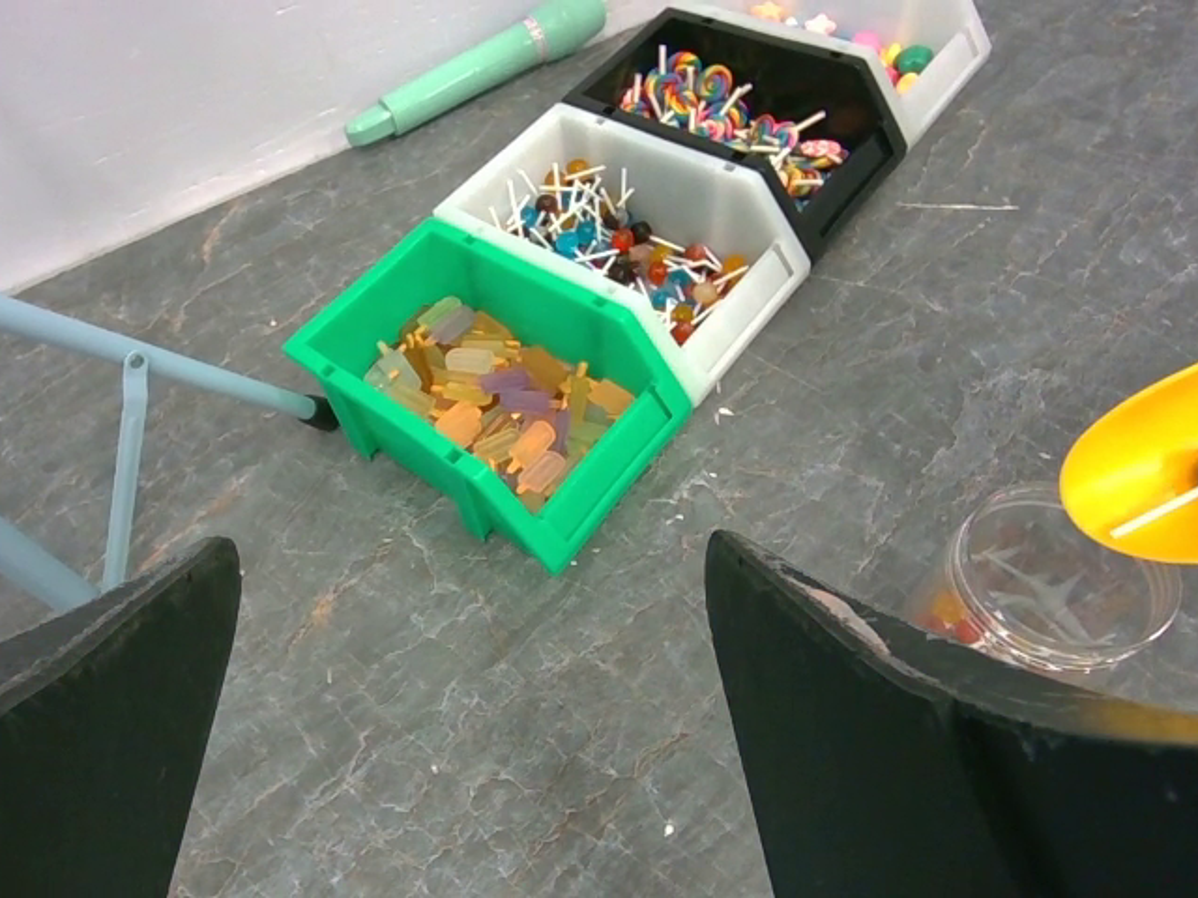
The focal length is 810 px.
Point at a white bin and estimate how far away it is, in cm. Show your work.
Location: (706, 204)
Endpoints: (517, 138), (768, 319)
Apparent size = √((768 − 517)² + (319 − 138)²) = 309 px
True size ≈ 18.5 cm
Depth = focal length × true size ÷ apparent size = 810 × 18.5 ÷ 309 = 48.5 cm
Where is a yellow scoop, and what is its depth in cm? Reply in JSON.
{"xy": [1129, 468], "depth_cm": 25.4}
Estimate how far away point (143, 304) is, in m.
0.587
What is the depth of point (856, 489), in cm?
41.5
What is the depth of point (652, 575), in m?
0.407
